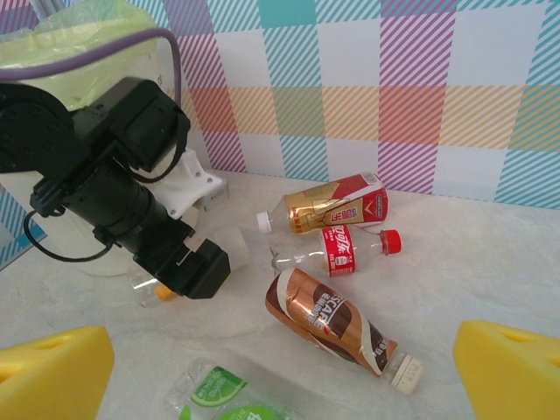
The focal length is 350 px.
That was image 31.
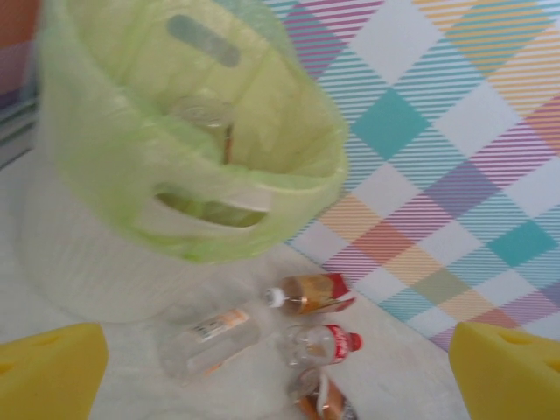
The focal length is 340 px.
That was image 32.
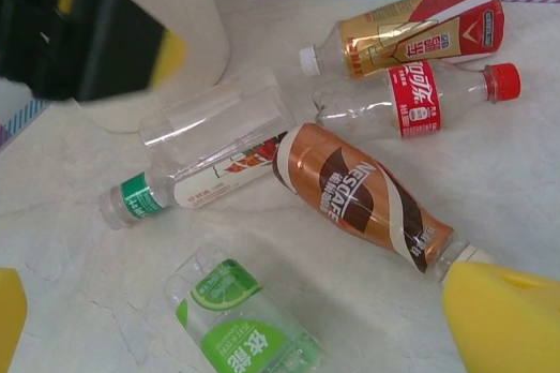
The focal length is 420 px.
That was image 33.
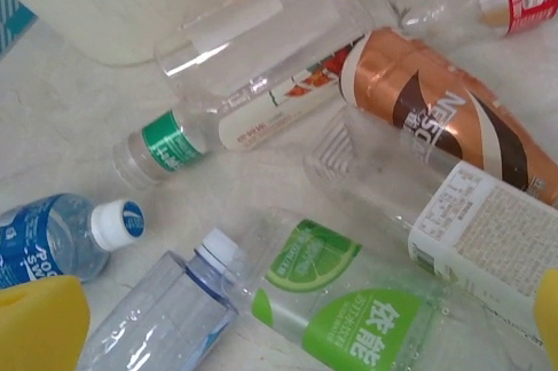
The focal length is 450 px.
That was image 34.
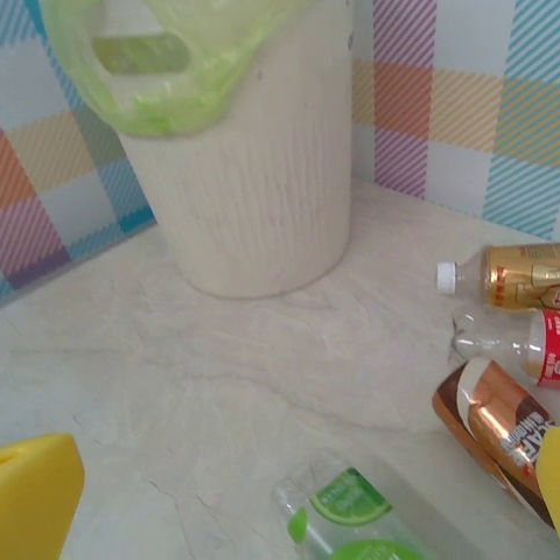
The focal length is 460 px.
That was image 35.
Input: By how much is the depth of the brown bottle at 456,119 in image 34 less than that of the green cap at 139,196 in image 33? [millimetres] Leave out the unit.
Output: 153
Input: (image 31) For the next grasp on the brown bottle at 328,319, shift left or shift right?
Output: right
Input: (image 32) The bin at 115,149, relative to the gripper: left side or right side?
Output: left
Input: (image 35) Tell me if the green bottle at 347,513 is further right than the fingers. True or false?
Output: true
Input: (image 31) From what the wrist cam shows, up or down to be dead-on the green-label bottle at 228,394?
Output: down
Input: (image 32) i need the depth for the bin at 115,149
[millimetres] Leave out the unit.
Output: 199
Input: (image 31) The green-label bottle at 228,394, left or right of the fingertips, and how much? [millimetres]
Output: left 42
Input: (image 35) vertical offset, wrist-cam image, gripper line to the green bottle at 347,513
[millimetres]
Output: down 164
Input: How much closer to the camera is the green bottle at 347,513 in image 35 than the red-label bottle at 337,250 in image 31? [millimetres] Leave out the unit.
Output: 140
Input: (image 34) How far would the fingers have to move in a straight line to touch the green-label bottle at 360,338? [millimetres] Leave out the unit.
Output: 116
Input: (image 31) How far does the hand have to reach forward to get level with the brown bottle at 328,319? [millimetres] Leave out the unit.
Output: 184
